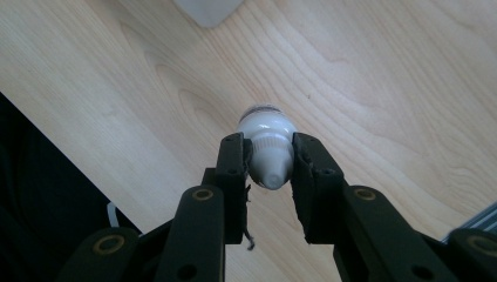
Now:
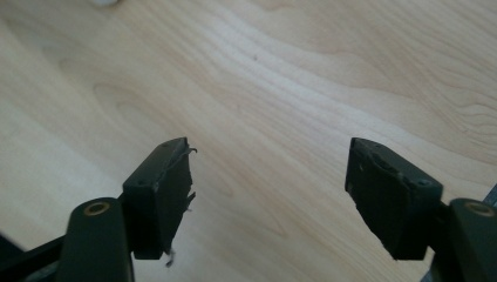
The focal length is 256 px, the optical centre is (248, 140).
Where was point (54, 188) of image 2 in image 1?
[135, 160]
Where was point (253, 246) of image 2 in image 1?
[273, 231]
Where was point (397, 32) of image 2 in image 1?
[424, 101]
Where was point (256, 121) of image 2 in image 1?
hidden
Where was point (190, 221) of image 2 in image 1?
hidden
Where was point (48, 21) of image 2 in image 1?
[153, 31]
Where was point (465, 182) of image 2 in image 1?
[437, 221]
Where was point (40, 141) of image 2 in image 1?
[130, 123]
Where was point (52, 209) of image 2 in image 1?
[131, 174]
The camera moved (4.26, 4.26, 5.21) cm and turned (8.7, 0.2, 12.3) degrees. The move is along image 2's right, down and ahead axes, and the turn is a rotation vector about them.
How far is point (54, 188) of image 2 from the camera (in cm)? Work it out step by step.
Same point in image 1: (135, 160)
Lens distortion: small
Without the rotation = (135, 160) rotated by (-8.7, -0.2, -12.3) degrees = (142, 224)
Parallax in x = 142 - 54 = 88 px
Pixels from centre = 142 - 248 = -106 px
Depth = (focal length * move right - pixels from centre * move ahead) / parallax = (256 * 4.26 - (-106) * 5.21) / 88 = (1090.56 - (-552.26)) / 88 = 1642.82 / 88 = 18.7 cm
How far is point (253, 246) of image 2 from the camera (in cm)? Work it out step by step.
Same point in image 1: (273, 231)
Lens distortion: small
Without the rotation = (273, 231) rotated by (-8.7, -0.2, -12.3) degrees = (298, 269)
Parallax in x = 298 - 253 = 45 px
Pixels from centre = 298 - 248 = 50 px
Depth = (focal length * move right - pixels from centre * move ahead) / parallax = (256 * 4.26 - 50 * 5.21) / 45 = (1090.56 - 260.5) / 45 = 830.06 / 45 = 18.4 cm
